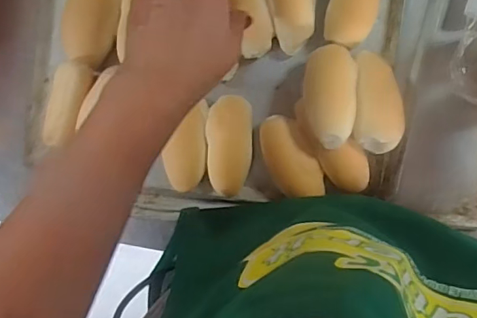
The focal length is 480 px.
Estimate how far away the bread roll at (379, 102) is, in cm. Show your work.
Edge pixels: (377, 54), (375, 154)
Physical span ≈ 8.6 cm
Span in pixels = sqrt((377 - 375)^2 + (154 - 54)^2) = 100 px
Depth = focal length * physical span / span in pixels = 480 * 8.6 / 100 = 41.3 cm
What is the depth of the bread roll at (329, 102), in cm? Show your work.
Edge pixels: (331, 43), (328, 149)
Physical span ≈ 8.7 cm
Span in pixels = sqrt((331 - 328)^2 + (149 - 43)^2) = 106 px
Depth = focal length * physical span / span in pixels = 480 * 8.7 / 106 = 39.4 cm
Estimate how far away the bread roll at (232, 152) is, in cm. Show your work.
Edge pixels: (228, 95), (228, 197)
Physical span ≈ 9.1 cm
Span in pixels = 197 - 95 = 102 px
Depth = focal length * physical span / span in pixels = 480 * 9.1 / 102 = 42.8 cm
